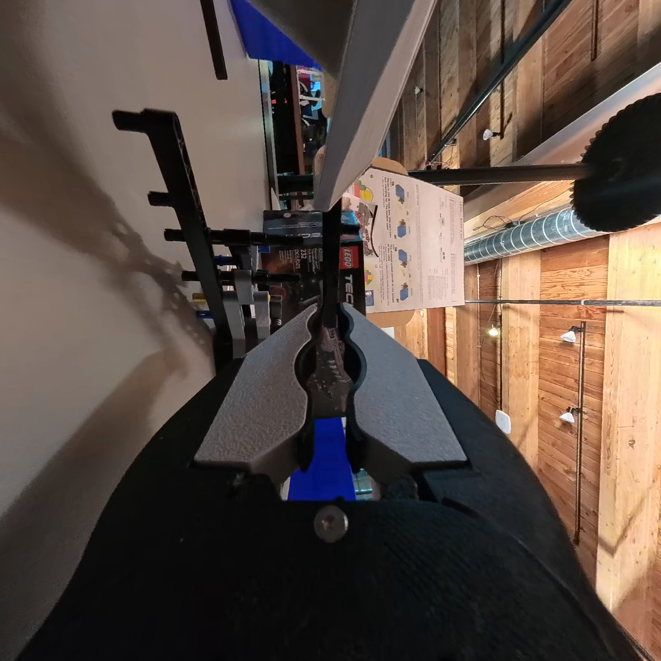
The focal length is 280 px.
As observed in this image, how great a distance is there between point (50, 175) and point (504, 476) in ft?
0.44

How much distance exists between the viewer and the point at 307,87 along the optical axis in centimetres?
184.7

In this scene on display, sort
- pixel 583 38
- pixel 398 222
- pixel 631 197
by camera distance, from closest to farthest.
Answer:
pixel 398 222
pixel 631 197
pixel 583 38

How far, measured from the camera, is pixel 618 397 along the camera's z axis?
2.18 m

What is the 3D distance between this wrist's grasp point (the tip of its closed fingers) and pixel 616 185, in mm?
1372

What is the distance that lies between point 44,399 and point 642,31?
3649 mm

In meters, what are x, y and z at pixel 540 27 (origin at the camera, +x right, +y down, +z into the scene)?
(1.927, -2.780, 2.547)

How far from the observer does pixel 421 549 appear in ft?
0.15

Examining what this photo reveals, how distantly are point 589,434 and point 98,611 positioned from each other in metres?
4.00

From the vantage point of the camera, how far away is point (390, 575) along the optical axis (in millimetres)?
44

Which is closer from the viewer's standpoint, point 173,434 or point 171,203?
point 173,434

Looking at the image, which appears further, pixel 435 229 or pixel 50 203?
pixel 435 229

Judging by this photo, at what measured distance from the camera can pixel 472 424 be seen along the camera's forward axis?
0.07 m

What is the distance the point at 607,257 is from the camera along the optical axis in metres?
2.53

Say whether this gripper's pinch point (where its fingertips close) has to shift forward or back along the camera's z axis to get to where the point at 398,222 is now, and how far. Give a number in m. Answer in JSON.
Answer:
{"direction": "forward", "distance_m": 0.428}

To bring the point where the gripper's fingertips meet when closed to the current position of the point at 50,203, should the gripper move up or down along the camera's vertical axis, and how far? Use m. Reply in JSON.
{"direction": "up", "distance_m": 0.019}

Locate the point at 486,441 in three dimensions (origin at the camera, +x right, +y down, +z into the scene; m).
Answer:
(0.039, 0.027, 0.068)

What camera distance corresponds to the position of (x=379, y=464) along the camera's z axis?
69mm

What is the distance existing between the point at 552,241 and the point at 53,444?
9.486ft

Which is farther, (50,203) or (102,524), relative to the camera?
(50,203)

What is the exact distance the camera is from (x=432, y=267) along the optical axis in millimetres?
649

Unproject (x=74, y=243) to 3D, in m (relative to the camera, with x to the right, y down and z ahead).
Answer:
(-0.073, -0.025, 0.079)

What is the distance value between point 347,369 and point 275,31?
0.46 metres

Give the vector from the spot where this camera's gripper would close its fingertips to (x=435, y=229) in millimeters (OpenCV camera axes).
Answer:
(248, -223, 501)

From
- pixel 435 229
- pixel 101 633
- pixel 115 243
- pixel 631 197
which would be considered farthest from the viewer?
pixel 631 197

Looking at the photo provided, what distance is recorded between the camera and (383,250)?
56.2cm

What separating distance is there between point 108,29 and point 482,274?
5.03m
